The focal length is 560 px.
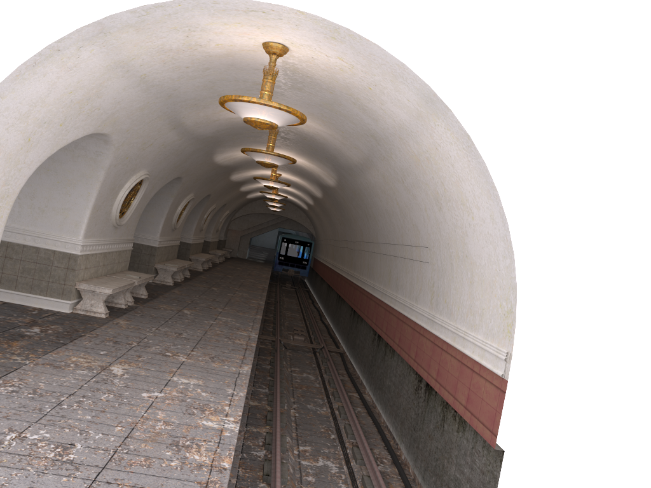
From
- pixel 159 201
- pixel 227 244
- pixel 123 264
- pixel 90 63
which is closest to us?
pixel 90 63

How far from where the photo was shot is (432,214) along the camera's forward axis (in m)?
7.86

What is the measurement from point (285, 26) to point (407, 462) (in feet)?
20.2

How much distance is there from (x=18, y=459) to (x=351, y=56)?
15.3 ft

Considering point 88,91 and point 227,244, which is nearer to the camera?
point 88,91

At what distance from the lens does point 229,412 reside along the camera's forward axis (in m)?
5.90

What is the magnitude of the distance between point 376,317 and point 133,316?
5.08 m

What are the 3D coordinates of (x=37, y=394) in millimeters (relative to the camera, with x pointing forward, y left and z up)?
(5338, 2730, -1430)

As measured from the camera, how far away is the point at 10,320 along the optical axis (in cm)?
800

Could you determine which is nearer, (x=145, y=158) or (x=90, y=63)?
(x=90, y=63)

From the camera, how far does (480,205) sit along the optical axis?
5.97 meters

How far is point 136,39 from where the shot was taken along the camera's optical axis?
576 centimetres

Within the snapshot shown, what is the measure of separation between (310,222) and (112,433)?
2951cm

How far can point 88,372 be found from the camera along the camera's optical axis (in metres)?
6.32

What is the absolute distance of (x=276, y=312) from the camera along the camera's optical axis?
68.8ft

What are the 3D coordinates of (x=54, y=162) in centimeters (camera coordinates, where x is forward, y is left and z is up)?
(893, 429, 128)

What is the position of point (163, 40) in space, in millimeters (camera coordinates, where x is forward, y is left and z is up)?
(6006, 1731, 2171)

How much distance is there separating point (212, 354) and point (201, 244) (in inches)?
636

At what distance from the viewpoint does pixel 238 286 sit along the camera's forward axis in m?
18.4

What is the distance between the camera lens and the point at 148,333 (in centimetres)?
888

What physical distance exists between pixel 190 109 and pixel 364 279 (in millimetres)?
7142

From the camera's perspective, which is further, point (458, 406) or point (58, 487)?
point (458, 406)

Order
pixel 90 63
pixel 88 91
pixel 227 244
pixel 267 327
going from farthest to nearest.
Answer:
pixel 227 244 → pixel 267 327 → pixel 88 91 → pixel 90 63
